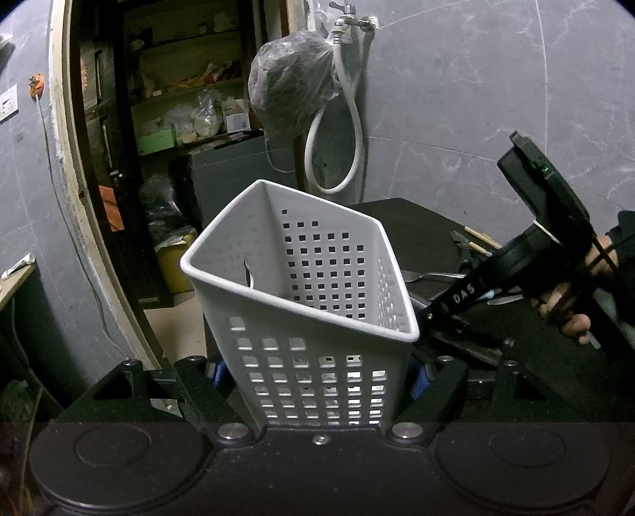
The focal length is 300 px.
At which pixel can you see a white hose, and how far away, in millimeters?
(359,137), 738 millimeters

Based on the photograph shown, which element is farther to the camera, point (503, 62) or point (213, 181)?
point (213, 181)

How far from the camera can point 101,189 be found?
1.23 meters

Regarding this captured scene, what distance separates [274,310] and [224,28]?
2200 millimetres

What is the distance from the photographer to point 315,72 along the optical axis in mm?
578

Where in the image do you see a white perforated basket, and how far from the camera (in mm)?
(238, 314), 97 mm

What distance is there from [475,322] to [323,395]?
248 millimetres

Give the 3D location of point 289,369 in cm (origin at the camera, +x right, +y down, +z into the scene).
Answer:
(-1.2, 3.7, 10.9)

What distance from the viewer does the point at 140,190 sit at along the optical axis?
1506mm

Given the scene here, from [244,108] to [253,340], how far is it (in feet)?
6.71

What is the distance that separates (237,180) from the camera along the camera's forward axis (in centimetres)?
111.7

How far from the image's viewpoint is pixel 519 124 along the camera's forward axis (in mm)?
339

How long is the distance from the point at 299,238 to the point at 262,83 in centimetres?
55.5

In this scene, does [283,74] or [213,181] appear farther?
[213,181]

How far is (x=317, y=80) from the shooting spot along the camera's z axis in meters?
0.59

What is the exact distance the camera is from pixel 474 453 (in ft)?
0.15

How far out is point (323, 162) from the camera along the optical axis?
864 mm

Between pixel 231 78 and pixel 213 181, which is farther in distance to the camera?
pixel 231 78

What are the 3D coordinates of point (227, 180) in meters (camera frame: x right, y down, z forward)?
(-0.378, -0.373, 1.104)
